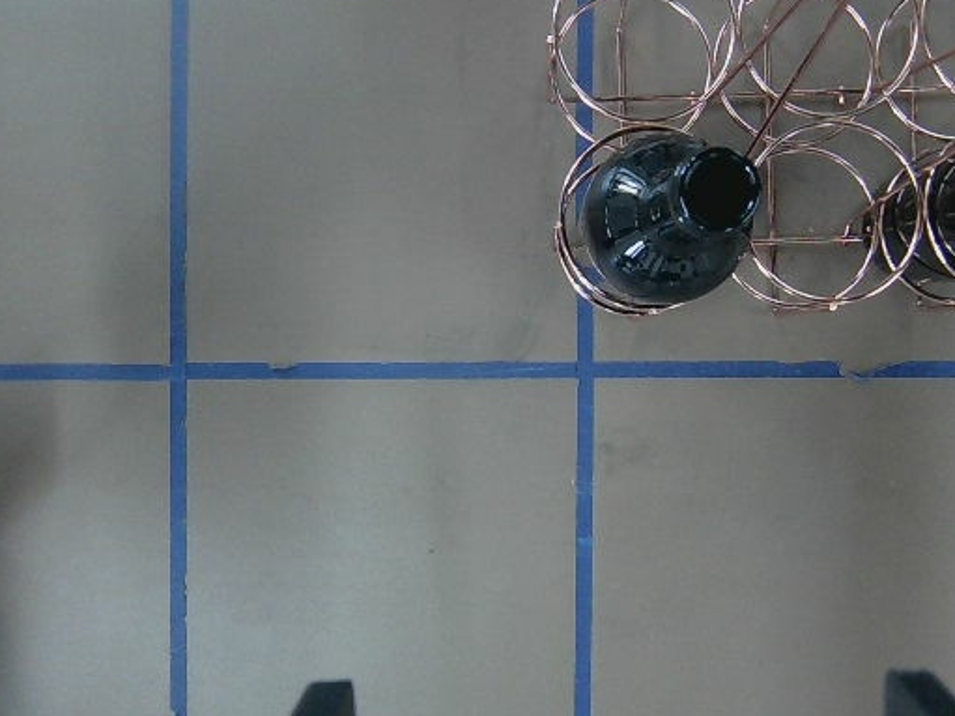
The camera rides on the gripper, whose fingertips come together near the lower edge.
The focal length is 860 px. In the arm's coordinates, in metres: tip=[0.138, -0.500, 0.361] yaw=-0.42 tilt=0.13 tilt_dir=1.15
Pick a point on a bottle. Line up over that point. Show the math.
Bottle: at (671, 199)
Going straight down, the gripper lands at: (573, 495)
Gap right in the picture ≈ 0.028 m
Gap up in the picture ≈ 0.119 m
Picture right, in the arm's axes = (cos(yaw), sin(yaw)) = (cos(-0.42), sin(-0.42)) = (0.913, -0.408)
Picture up, in the arm's axes = (-sin(yaw), cos(yaw)) = (0.408, 0.913)
Move = gap right × picture right + gap up × picture up = 0.028 × (0.913, -0.408) + 0.119 × (0.408, 0.913) = (0.074, 0.097) m
Target = tip + move = (0.138, -0.500) + (0.074, 0.097) = (0.212, -0.403) m
Length of the move = √(0.074² + 0.097²) = 0.122 m
Lined up before the move (within 0.02 m)? 0.122 ≥ 0.02, so no
